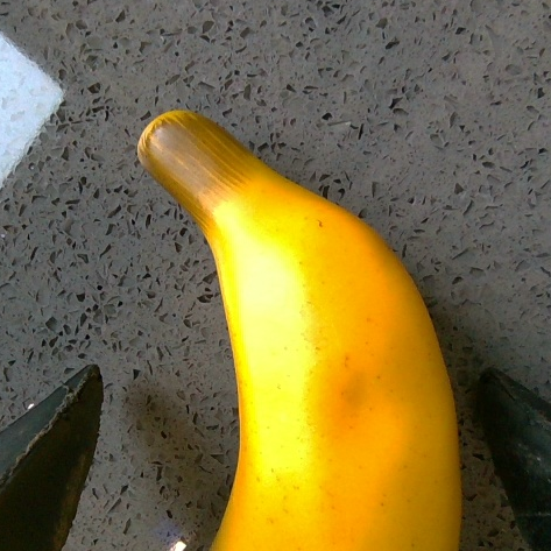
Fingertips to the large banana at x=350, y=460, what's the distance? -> 3.2cm.
